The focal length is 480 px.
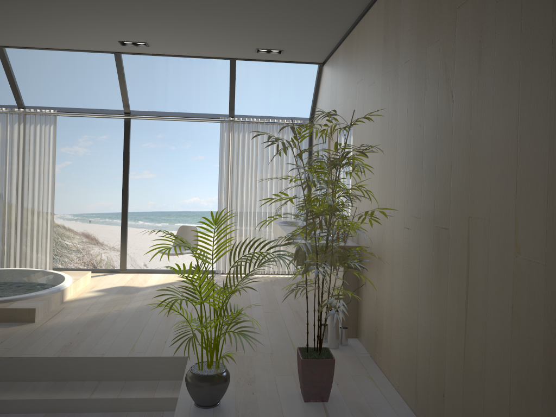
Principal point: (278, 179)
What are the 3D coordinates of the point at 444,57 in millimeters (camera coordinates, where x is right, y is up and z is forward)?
(863, 632, 2493)

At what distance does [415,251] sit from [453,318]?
1.84 ft

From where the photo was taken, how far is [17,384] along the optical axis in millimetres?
3338

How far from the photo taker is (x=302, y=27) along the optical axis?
4560mm

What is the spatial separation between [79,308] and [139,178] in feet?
39.2

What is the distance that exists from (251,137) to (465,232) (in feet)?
14.7

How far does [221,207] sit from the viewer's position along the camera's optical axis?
20.9 feet

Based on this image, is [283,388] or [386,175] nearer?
[283,388]

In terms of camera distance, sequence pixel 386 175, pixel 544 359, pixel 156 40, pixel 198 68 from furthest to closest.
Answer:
pixel 198 68 > pixel 156 40 > pixel 386 175 > pixel 544 359

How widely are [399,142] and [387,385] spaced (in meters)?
1.57

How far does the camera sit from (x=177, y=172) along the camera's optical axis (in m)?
16.5

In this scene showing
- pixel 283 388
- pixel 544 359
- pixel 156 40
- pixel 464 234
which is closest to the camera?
pixel 544 359

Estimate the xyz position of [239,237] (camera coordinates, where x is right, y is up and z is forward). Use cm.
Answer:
(-52, -77, 643)

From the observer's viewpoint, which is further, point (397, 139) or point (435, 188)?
point (397, 139)

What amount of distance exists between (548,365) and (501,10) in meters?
1.36

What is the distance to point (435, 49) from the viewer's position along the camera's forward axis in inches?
103

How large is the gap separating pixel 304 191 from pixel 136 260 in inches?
446

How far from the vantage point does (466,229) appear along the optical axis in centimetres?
221

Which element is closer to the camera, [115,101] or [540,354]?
[540,354]

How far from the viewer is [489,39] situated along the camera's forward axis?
2.05m

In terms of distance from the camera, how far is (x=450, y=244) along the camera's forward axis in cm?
236

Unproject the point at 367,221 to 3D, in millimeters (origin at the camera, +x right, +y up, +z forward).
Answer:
(709, -330, 3817)

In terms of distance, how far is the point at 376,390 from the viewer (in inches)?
119
